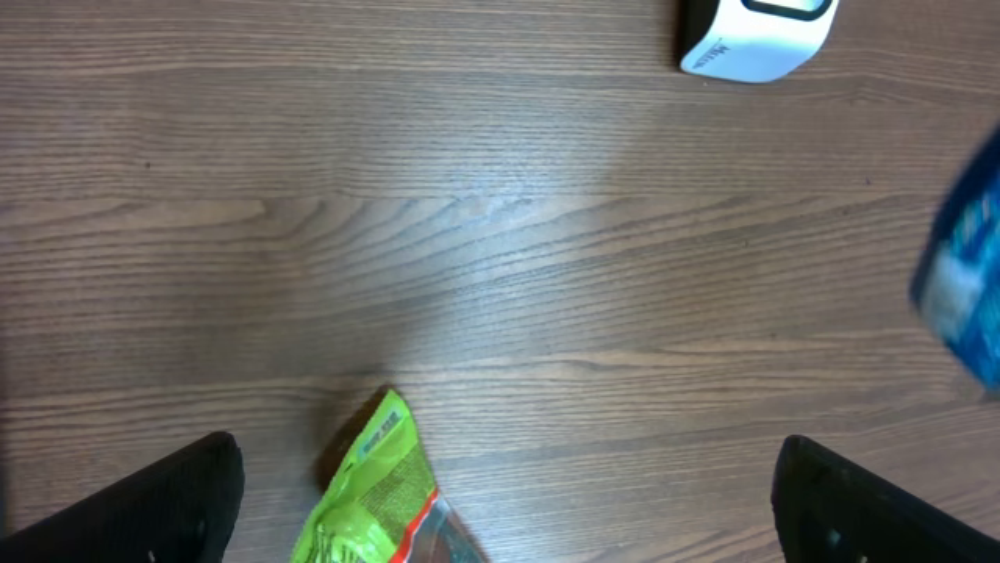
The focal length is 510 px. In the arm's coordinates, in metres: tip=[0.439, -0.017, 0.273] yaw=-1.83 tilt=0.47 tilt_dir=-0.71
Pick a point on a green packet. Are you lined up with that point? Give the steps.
Green packet: at (383, 521)
Where the gripper would land: (417, 314)
Gap right in the picture ~ -0.023 m
Gap up in the picture ~ -0.121 m
Picture right, in the arm's axes = (cos(yaw), sin(yaw)) = (cos(-1.83), sin(-1.83)) = (-0.256, -0.967)
Picture up, in the arm's axes = (-sin(yaw), cos(yaw)) = (0.967, -0.256)
Move = gap right * picture right + gap up * picture up = -0.023 * (-0.256, -0.967) + (-0.121) * (0.967, -0.256) = (-0.111, 0.053) m
New position = tip + move = (0.439, -0.017) + (-0.111, 0.053) = (0.328, 0.036) m
Length of the move = sqrt((-0.111)**2 + 0.053**2) = 0.123 m
Lined up (within 0.02 m)? 0.123 >= 0.02, so no
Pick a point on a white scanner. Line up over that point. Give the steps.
White scanner: at (752, 38)
Where the gripper would land: (417, 314)
Gap right in the picture ~ 0.222 m
Gap up in the picture ~ 0.193 m
Picture right, in the arm's axes = (cos(yaw), sin(yaw)) = (cos(-1.83), sin(-1.83)) = (-0.256, -0.967)
Picture up, in the arm's axes = (-sin(yaw), cos(yaw)) = (0.967, -0.256)
Move = gap right * picture right + gap up * picture up = 0.222 * (-0.256, -0.967) + 0.193 * (0.967, -0.256) = (0.130, -0.264) m
New position = tip + move = (0.439, -0.017) + (0.130, -0.264) = (0.569, -0.281) m
Length of the move = sqrt(0.130**2 + (-0.264)**2) = 0.294 m
Lined up before the move (within 0.02 m)? 0.294 >= 0.02, so no
